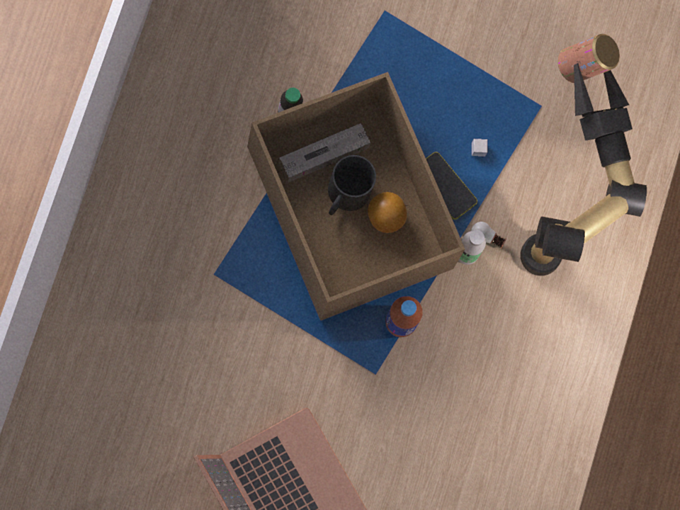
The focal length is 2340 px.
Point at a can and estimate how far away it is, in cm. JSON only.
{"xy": [589, 57], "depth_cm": 462.9}
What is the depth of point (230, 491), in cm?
460.1
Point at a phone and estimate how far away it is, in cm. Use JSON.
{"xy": [450, 187], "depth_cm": 488.5}
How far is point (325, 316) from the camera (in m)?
4.780
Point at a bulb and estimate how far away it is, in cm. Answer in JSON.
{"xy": [489, 234], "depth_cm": 484.2}
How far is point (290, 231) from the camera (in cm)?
474.6
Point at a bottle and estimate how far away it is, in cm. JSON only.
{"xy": [472, 246], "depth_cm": 475.1}
